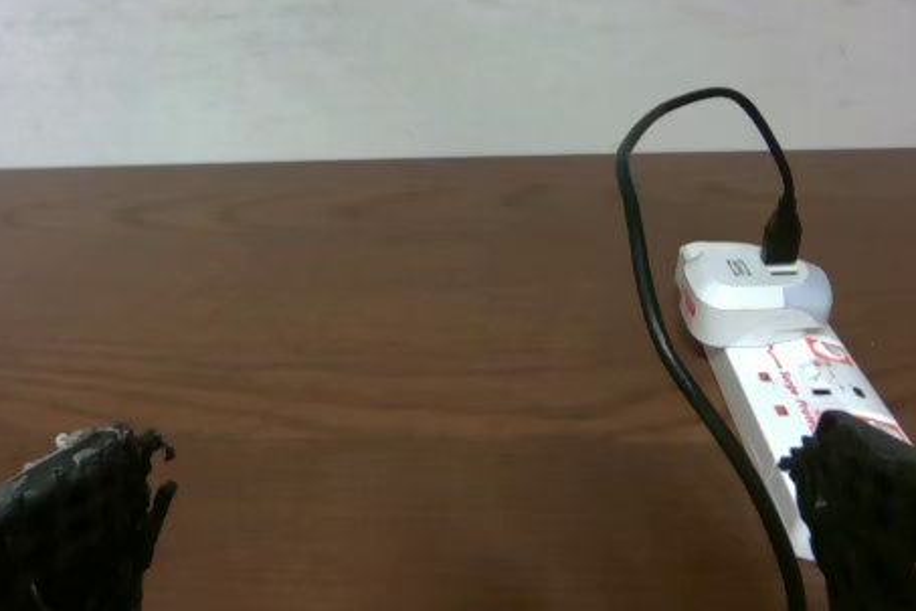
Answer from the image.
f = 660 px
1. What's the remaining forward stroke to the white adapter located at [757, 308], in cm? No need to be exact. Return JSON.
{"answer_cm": 22}
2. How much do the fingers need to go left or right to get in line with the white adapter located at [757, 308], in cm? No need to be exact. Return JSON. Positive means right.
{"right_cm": 15}
